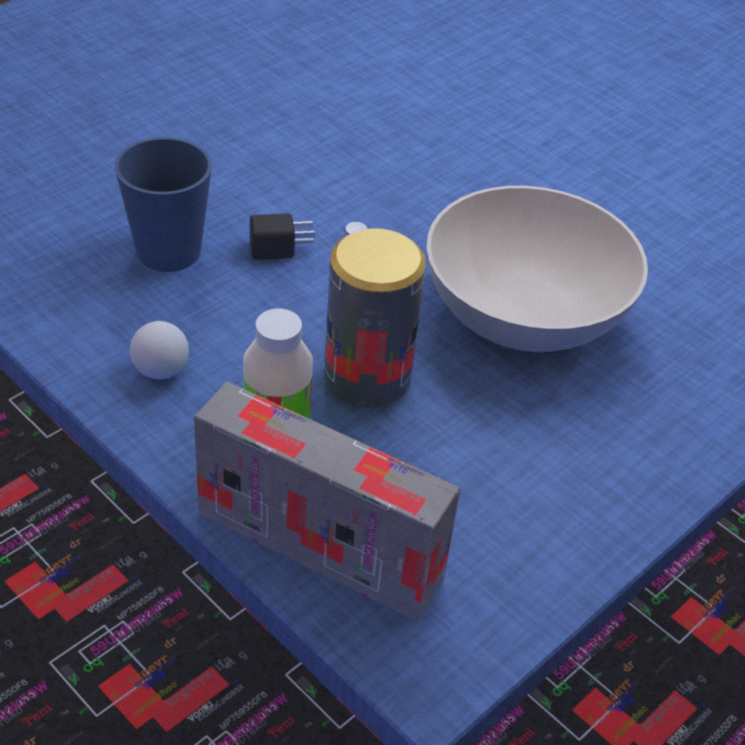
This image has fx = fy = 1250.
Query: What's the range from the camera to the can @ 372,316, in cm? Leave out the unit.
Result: 85.8
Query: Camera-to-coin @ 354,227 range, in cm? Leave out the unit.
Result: 107.3
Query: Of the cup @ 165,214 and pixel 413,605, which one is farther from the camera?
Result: cup @ 165,214
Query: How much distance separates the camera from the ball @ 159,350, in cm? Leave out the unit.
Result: 90.4
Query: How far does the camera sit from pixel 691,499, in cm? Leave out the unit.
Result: 88.6
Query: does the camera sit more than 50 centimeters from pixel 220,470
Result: Yep.
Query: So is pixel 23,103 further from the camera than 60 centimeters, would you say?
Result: Yep.
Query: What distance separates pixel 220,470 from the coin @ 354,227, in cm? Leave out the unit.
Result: 34.0
